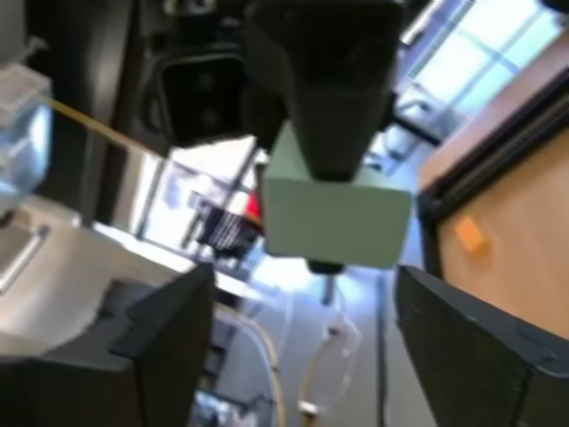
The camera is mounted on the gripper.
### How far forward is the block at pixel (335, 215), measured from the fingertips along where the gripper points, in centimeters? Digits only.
1.1

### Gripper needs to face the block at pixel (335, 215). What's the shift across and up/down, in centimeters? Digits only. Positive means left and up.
[-0.8, +1.6]

